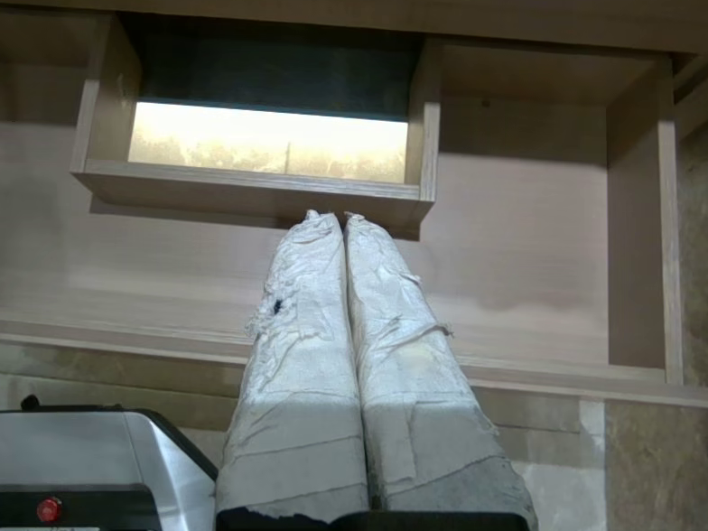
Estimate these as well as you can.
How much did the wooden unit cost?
I can't tell its price from the photo.

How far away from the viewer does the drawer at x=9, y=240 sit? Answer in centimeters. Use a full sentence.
The camera sees the drawer at x=9, y=240 at a depth of 72.2 centimeters.

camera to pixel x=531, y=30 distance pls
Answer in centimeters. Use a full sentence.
The range from the camera to pixel x=531, y=30 is 63.8 centimeters.

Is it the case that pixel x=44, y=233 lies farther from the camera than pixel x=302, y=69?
no

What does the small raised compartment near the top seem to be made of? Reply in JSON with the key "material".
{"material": "wood"}

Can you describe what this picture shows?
Two gripper fingers wrapped in worn whitish tape point toward an open wooden box-like unit with a smaller compartment in it, and a silver and black device sits at the lower left.

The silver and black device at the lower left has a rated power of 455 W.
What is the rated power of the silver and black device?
455 W

